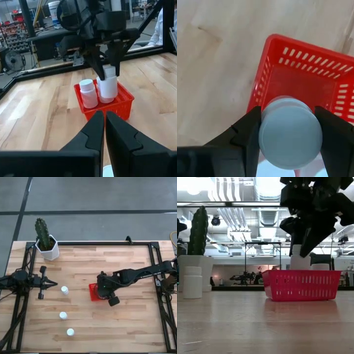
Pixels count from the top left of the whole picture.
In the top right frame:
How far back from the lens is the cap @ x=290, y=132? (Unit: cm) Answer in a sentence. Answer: From the viewpoint of this photo, the cap @ x=290, y=132 is 8.5 cm away.
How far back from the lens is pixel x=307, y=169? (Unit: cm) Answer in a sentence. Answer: From the viewpoint of this photo, pixel x=307, y=169 is 19.2 cm away.
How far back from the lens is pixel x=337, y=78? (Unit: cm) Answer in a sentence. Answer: From the viewpoint of this photo, pixel x=337, y=78 is 19.4 cm away.
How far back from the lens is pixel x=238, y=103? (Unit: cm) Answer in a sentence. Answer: From the viewpoint of this photo, pixel x=238, y=103 is 20.0 cm away.
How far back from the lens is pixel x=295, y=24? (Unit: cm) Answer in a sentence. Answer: From the viewpoint of this photo, pixel x=295, y=24 is 20.9 cm away.
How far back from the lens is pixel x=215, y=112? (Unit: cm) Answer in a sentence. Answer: From the viewpoint of this photo, pixel x=215, y=112 is 19.8 cm away.
